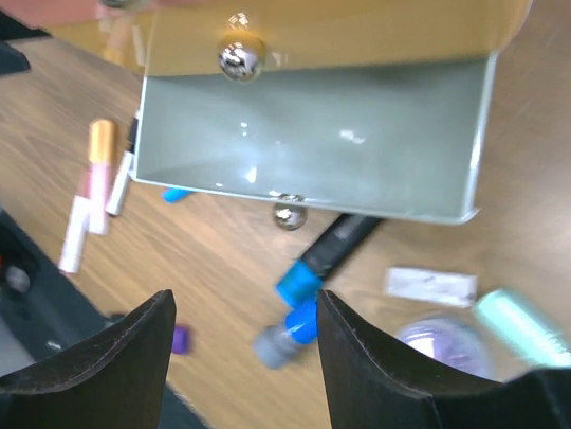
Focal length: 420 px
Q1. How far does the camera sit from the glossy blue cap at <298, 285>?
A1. 31.6 centimeters

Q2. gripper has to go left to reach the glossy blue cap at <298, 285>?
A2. No

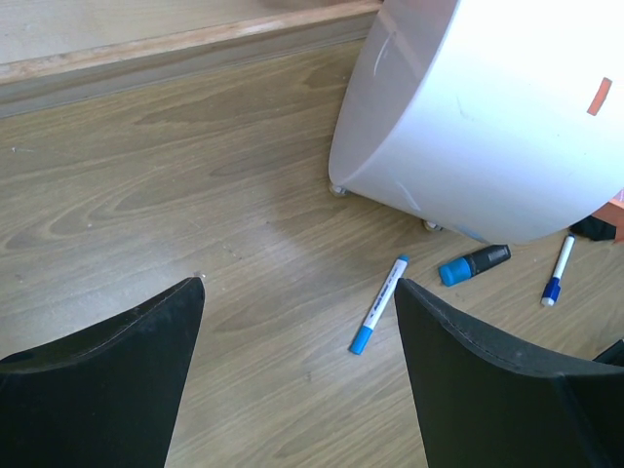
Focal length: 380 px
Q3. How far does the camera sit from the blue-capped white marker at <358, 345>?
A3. 40.5 centimeters

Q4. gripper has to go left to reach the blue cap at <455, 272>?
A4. No

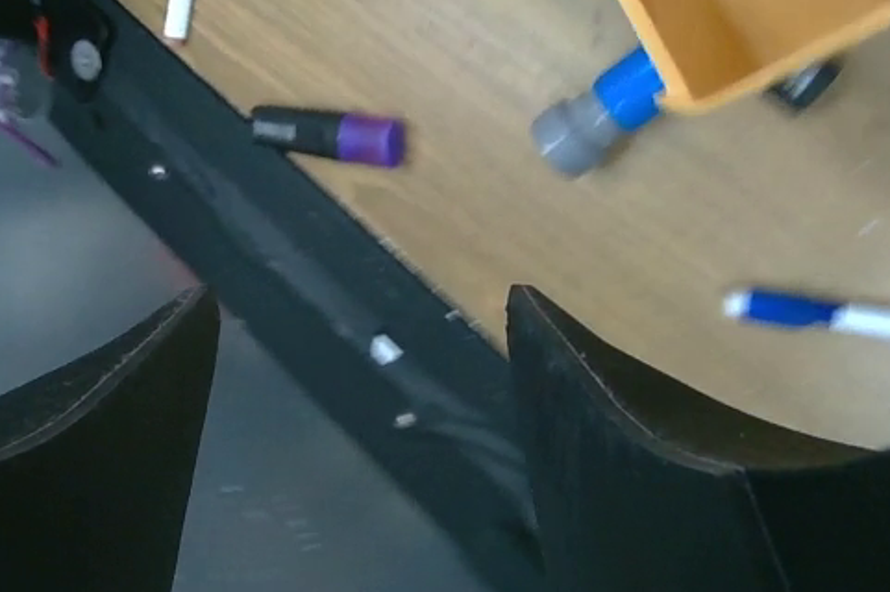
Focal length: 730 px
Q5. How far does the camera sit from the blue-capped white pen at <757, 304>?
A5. 29.1 centimeters

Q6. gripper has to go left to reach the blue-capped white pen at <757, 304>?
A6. No

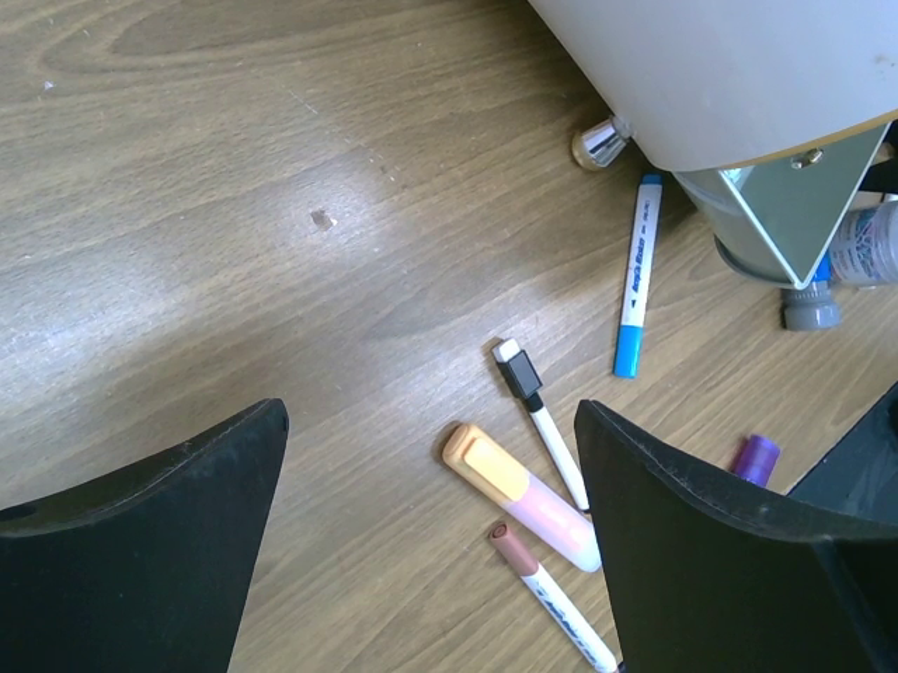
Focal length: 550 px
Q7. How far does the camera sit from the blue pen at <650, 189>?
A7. 32.8 centimeters

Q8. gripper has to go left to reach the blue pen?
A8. No

